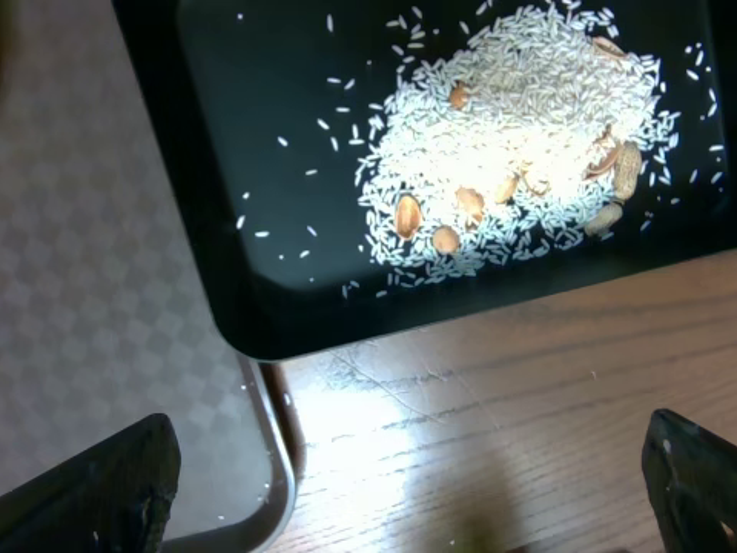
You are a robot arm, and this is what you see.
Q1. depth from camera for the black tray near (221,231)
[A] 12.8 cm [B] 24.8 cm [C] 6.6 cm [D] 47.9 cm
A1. B

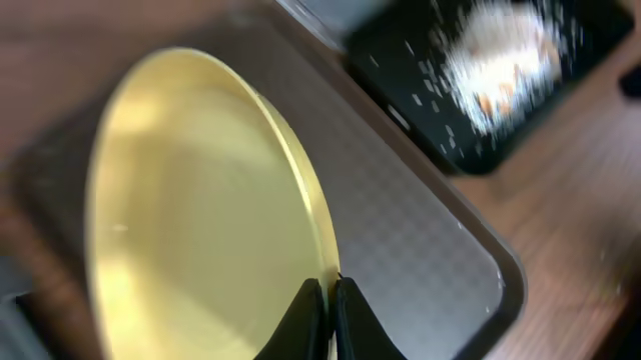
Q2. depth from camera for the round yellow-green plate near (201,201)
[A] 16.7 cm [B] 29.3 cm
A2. A

